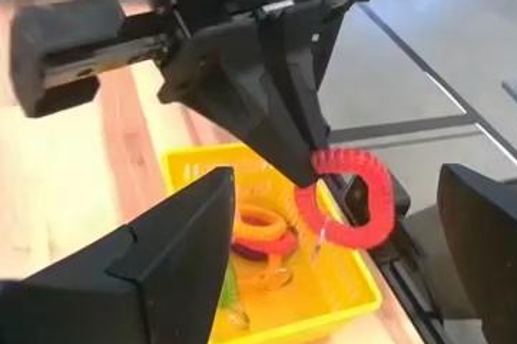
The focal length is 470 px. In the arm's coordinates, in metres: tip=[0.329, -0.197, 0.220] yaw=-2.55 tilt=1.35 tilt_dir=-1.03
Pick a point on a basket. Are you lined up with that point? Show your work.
Basket: pixel (287, 300)
Where the gripper would land if lowered vertically: below the image
Gap right in the image ≈ 0.026 m
Gap up in the image ≈ 0.118 m
Image right, in the arm's axes = (cos(yaw), sin(yaw)) = (cos(-2.55), sin(-2.55)) = (-0.830, -0.558)
Image up, in the arm's axes = (-sin(yaw), cos(yaw)) = (0.558, -0.830)
Move = gap right × image right + gap up × image up = 0.026 × (-0.830, -0.558) + 0.118 × (0.558, -0.830) = (0.044, -0.112) m
Goal = tip + move = (0.329, -0.197) + (0.044, -0.112) = (0.373, -0.309) m
Length of the move = √(0.044² + (-0.112)²) = 0.120 m
Lined up (within 0.02 m)? 0.120 ≥ 0.02, so no
